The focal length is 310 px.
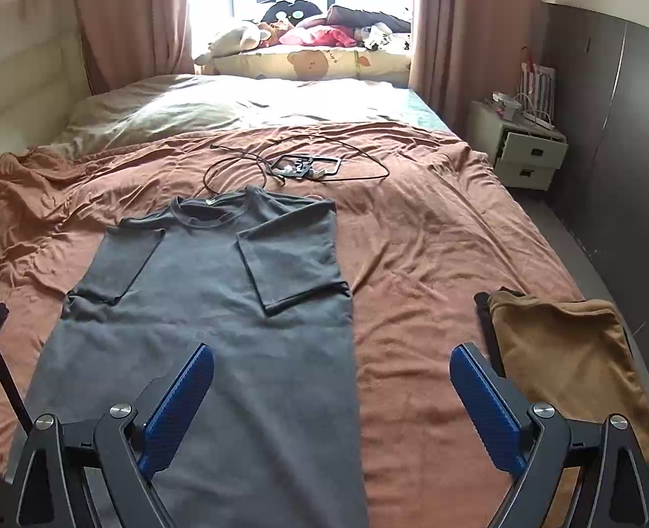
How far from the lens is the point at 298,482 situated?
305mm

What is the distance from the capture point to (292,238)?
0.632 m

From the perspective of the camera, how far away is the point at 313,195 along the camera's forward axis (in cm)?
71.4

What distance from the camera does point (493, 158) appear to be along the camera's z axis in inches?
52.44

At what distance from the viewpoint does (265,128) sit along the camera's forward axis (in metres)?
0.995

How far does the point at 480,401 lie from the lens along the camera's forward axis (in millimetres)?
89

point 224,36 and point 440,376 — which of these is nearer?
point 440,376

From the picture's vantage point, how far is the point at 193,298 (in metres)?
0.524

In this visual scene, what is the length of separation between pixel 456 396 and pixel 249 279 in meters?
0.394

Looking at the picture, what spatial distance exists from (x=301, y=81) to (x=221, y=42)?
0.509 meters

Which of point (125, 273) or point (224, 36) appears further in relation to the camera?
point (224, 36)

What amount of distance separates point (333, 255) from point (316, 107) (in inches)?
33.15

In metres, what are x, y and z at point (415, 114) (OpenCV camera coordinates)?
(0.370, -0.610, 1.154)

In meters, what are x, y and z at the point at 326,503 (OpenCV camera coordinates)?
(0.001, 0.272, 0.286)

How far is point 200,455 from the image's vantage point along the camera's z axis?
0.326 meters

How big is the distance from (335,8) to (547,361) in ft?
6.335

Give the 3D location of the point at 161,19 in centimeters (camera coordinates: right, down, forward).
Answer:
(-85.1, -125.7, 110.5)

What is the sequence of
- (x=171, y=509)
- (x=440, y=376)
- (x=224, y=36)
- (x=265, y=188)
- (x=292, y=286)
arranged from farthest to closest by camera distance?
(x=224, y=36) > (x=265, y=188) > (x=292, y=286) > (x=440, y=376) > (x=171, y=509)

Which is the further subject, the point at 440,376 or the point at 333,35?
the point at 333,35

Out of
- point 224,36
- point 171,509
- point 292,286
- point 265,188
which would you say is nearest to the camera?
point 171,509

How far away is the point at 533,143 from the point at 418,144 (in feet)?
2.644

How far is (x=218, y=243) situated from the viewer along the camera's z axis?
63.2 cm

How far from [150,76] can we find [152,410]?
6.170 ft
